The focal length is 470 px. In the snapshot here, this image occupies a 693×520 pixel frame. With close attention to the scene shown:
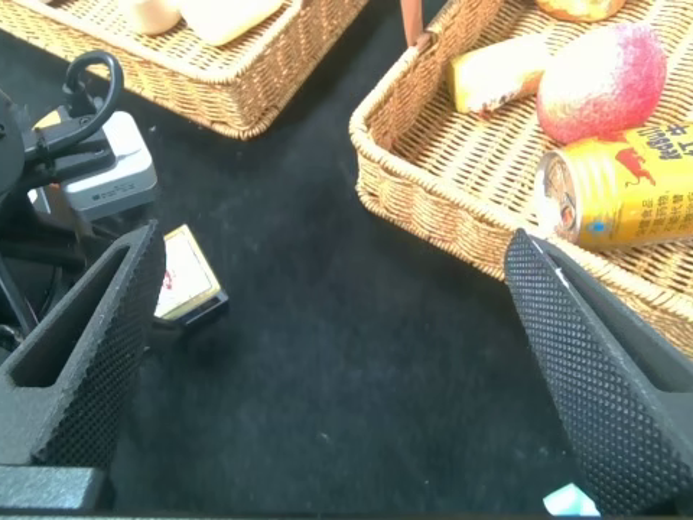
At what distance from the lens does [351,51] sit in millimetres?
409

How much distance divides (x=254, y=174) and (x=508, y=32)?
23.3cm

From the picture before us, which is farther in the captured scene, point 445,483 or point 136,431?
point 136,431

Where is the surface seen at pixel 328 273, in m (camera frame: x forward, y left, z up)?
(0.322, 0.013, -0.009)

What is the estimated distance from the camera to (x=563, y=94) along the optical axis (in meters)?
0.303

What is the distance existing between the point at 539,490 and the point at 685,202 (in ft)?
0.547

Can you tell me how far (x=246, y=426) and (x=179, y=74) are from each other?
0.845ft

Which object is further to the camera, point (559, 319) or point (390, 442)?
point (390, 442)

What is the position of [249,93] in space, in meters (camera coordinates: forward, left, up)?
(0.349, 0.074, 0.126)

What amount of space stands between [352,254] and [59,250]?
0.181m

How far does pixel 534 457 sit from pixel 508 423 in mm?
21

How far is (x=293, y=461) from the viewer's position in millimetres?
273

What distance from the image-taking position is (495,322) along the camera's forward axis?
0.298 m

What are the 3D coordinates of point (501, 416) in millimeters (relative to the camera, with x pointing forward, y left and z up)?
(275, -88, -89)

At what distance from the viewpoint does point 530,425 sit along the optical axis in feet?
0.890

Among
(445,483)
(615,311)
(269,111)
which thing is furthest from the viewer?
(269,111)

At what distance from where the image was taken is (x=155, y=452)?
28.0 centimetres

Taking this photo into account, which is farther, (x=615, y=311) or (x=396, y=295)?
(x=396, y=295)

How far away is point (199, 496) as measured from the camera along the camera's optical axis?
0.268 meters

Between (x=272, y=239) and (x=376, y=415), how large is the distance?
0.141 m

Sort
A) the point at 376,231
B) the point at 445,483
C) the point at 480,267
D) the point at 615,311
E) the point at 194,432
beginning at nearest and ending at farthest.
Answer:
the point at 615,311
the point at 445,483
the point at 194,432
the point at 480,267
the point at 376,231

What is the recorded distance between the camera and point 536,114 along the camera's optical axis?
356mm

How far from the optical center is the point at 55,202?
0.733ft
